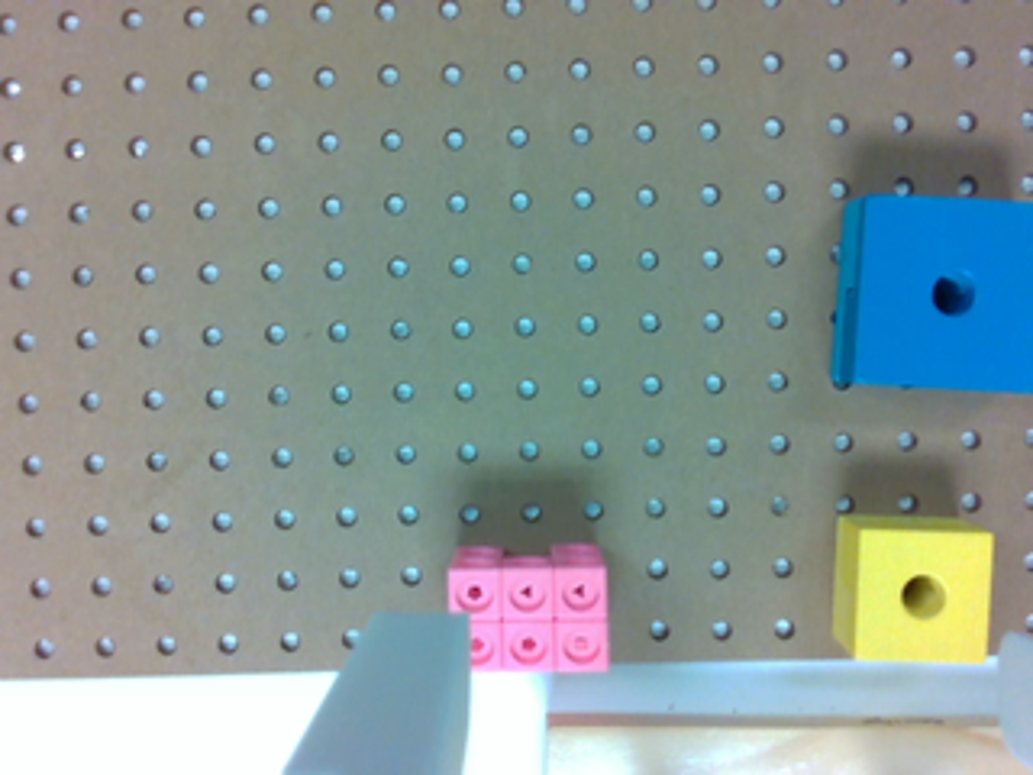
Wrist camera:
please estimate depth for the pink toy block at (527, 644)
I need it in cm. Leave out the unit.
36.4
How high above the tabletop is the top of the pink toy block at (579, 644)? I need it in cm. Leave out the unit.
4.1
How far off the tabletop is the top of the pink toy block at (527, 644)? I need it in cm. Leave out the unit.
4.1
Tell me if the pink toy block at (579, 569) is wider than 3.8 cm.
no
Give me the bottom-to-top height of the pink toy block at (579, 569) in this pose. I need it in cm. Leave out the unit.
4.1
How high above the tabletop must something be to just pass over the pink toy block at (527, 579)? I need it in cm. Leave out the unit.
4.1
